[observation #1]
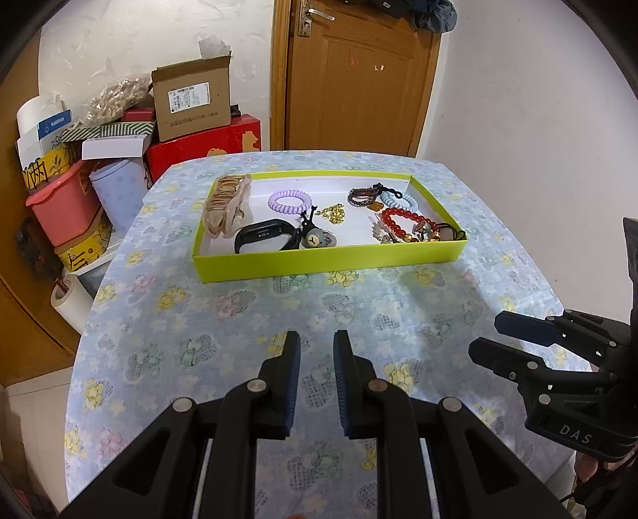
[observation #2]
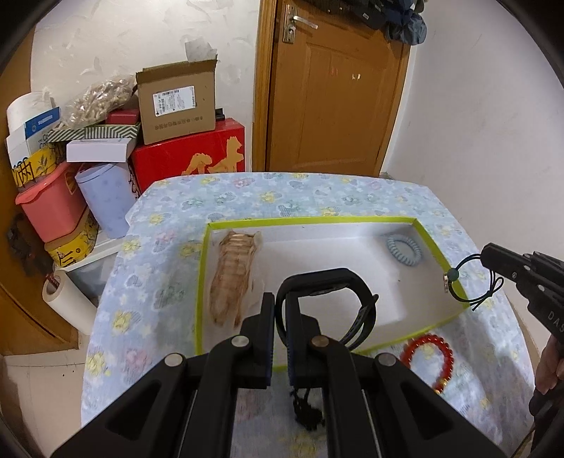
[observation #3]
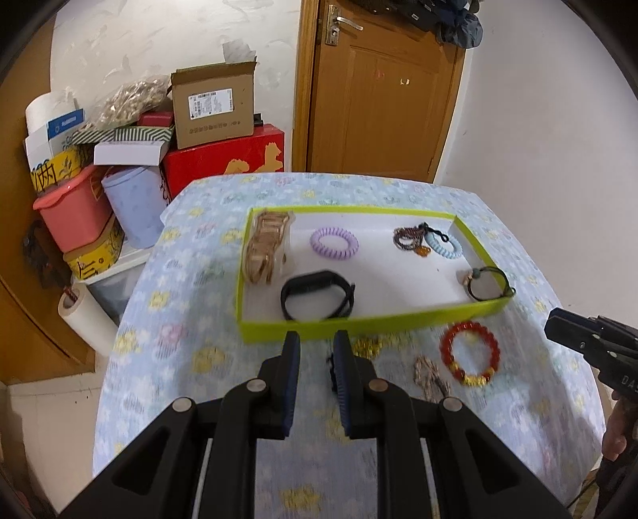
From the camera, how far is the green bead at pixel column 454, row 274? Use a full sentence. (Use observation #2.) The distance between the lens and the green bead at pixel column 454, row 274 is 0.149 metres.
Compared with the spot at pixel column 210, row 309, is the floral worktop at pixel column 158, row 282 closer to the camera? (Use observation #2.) nope
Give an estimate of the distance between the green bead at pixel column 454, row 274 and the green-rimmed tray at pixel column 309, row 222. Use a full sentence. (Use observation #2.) Measured point to point, the green bead at pixel column 454, row 274 and the green-rimmed tray at pixel column 309, row 222 are 0.167 metres apart.
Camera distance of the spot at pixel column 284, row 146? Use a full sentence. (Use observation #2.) The distance between the lens and the spot at pixel column 284, row 146 is 0.921 metres.
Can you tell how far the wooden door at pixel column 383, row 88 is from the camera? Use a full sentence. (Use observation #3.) The depth of the wooden door at pixel column 383, row 88 is 0.790 metres.
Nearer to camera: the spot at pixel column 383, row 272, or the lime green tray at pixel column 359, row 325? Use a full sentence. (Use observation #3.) Looking at the spot at pixel column 383, row 272 and the lime green tray at pixel column 359, row 325, what sits nearer the lens is the lime green tray at pixel column 359, row 325.
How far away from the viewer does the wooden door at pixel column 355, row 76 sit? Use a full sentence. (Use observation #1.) The depth of the wooden door at pixel column 355, row 76 is 0.798 metres.
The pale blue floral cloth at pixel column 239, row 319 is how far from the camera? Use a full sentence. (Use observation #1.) The depth at the pale blue floral cloth at pixel column 239, row 319 is 0.187 metres.
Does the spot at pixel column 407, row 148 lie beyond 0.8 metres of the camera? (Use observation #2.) yep
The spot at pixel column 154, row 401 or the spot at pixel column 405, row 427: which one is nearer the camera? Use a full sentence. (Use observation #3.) Looking at the spot at pixel column 154, row 401 and the spot at pixel column 405, row 427, what sits nearer the lens is the spot at pixel column 405, row 427.
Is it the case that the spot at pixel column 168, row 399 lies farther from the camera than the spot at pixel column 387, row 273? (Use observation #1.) nope
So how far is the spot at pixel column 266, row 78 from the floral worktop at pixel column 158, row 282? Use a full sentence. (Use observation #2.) The spot at pixel column 266, row 78 and the floral worktop at pixel column 158, row 282 sit about 0.840 metres from each other.
